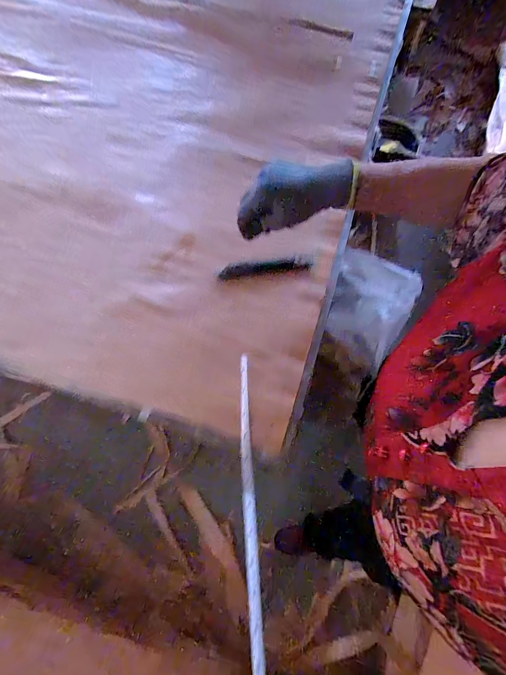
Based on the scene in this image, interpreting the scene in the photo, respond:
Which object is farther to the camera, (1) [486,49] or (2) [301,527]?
(1) [486,49]

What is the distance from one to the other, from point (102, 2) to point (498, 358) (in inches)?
36.92

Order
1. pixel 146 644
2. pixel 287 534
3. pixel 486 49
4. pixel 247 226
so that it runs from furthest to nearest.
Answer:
1. pixel 486 49
2. pixel 146 644
3. pixel 287 534
4. pixel 247 226

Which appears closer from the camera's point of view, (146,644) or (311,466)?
(311,466)

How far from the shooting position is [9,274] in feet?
1.66

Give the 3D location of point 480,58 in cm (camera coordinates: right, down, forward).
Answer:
(113.5, -139.1, 154.6)

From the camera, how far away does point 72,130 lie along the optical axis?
0.59m

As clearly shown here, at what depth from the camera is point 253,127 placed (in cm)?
79.6

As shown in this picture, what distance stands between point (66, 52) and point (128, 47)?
134 millimetres

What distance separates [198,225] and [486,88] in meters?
2.13

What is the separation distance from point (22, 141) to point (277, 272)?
53.6 centimetres

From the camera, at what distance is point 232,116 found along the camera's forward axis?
0.77 metres

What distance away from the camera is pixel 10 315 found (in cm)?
49.2

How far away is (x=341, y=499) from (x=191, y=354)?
0.32 m

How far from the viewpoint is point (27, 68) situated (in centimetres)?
62.3

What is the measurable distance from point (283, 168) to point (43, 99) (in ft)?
1.82

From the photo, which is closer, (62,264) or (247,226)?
(247,226)

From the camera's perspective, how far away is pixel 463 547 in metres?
0.20

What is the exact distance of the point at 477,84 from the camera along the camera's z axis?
5.417 feet

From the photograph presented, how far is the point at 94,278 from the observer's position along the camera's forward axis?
50.0cm

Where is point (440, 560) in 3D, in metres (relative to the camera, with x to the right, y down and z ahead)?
(0.130, 0.155, 0.215)

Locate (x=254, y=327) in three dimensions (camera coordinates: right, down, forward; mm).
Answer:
(2, -17, 502)

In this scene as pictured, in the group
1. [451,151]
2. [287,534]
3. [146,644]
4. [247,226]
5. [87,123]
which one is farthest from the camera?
[451,151]
